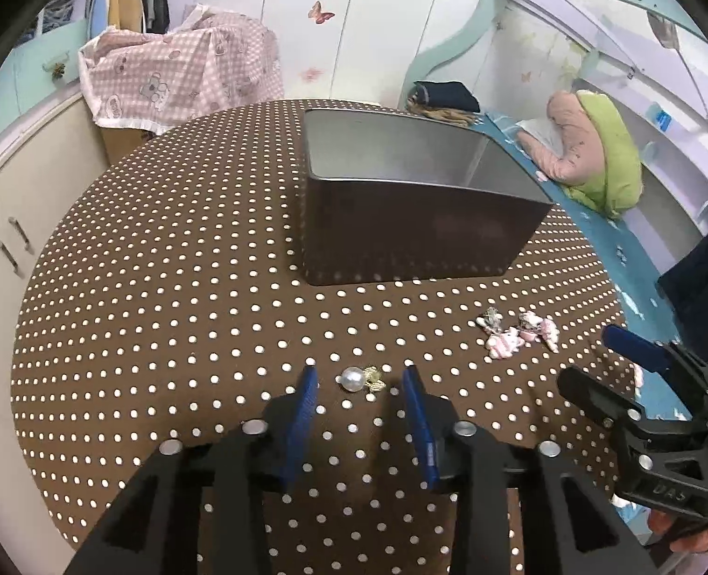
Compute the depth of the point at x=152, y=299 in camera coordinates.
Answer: Approximately 14.1 cm.
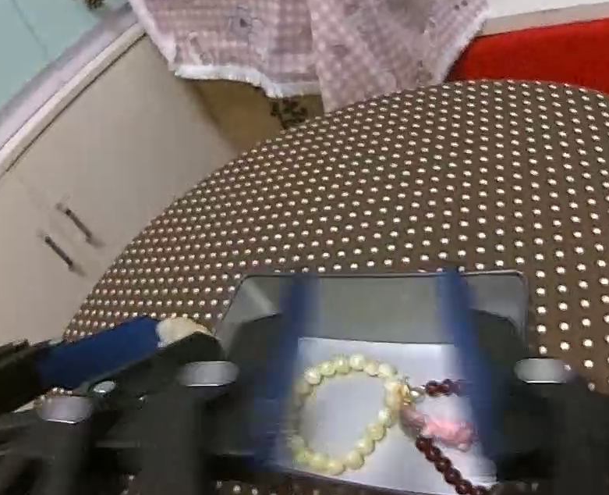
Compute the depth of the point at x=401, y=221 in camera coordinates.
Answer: Approximately 32.8 cm.
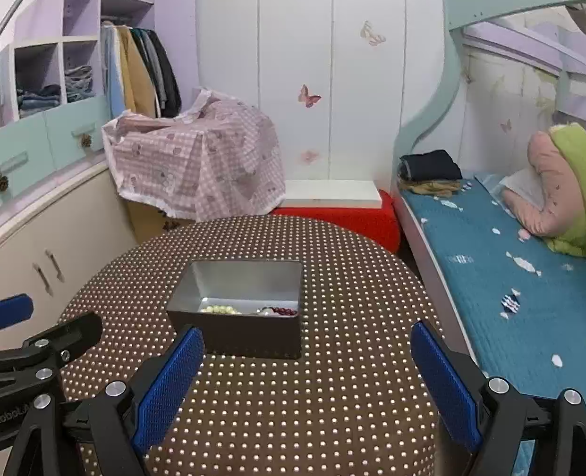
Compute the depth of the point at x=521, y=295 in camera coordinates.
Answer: Approximately 72.9 cm.
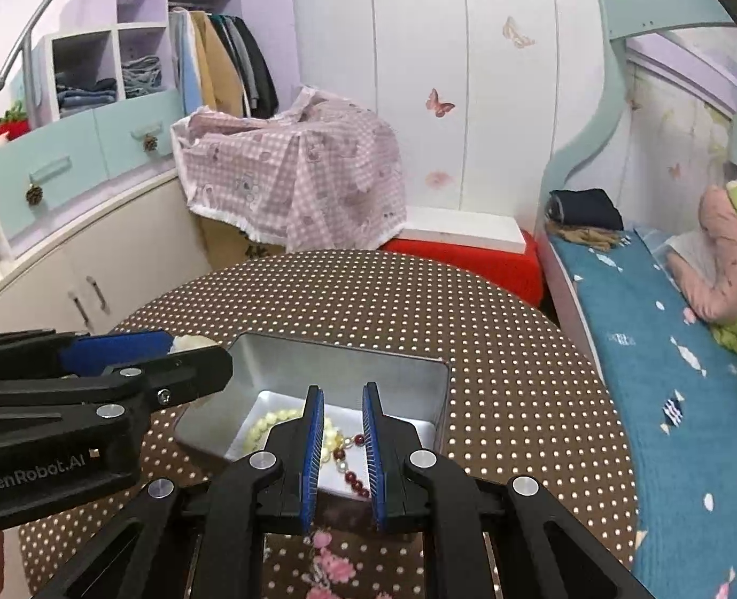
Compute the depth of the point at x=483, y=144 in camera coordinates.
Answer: Approximately 131.3 cm.
